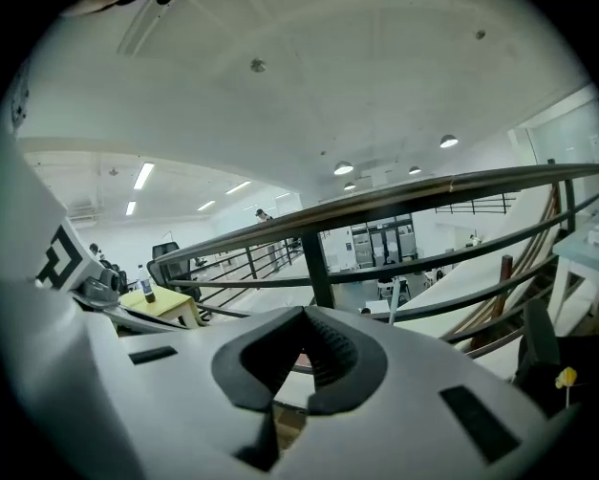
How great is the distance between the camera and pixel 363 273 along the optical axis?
1.367ft

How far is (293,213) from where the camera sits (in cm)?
45.3

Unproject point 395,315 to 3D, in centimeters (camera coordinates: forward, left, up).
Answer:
(40.0, -31.9, -25.4)

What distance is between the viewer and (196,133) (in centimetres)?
148.1

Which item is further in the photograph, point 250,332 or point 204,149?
point 204,149

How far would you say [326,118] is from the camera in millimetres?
2685

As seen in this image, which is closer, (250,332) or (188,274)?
(250,332)

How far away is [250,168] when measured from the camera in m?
2.489

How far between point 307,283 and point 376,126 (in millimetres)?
4458

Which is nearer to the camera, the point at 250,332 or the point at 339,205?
the point at 250,332

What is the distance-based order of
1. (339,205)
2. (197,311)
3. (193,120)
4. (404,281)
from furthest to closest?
(404,281) > (193,120) > (197,311) > (339,205)

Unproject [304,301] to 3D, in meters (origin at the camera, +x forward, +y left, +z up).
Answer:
(3.720, -0.125, -1.665)

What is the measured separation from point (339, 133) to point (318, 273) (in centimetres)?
414.0

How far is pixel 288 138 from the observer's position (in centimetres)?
307.5

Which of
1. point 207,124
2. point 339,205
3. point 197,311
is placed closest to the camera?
point 339,205

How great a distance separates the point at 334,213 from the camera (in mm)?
399

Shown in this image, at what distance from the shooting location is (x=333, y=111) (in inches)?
98.69

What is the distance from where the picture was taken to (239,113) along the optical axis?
1995 millimetres

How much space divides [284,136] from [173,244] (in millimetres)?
3194

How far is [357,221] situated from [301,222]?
0.550 feet

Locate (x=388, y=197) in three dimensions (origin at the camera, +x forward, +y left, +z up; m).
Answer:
(0.338, -0.236, 0.113)

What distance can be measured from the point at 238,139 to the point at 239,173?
24.39 inches

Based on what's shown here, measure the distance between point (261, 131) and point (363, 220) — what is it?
10.582ft
